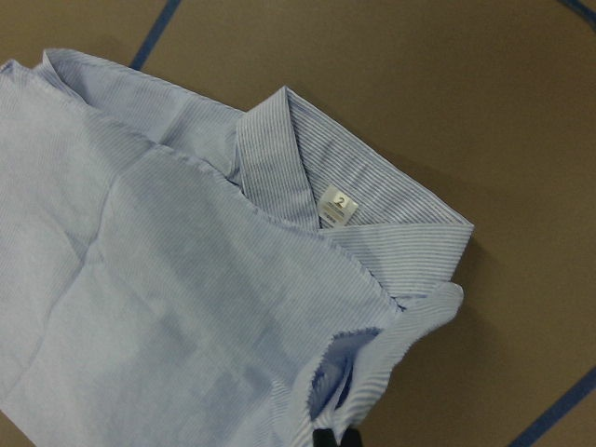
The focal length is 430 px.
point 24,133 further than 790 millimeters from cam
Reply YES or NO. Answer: NO
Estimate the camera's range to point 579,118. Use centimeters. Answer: 27.0 centimeters
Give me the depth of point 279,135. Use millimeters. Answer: 314 millimeters
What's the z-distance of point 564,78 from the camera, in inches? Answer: 10.6 inches
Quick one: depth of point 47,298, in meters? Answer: 0.371 meters
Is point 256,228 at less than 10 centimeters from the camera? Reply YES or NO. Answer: NO
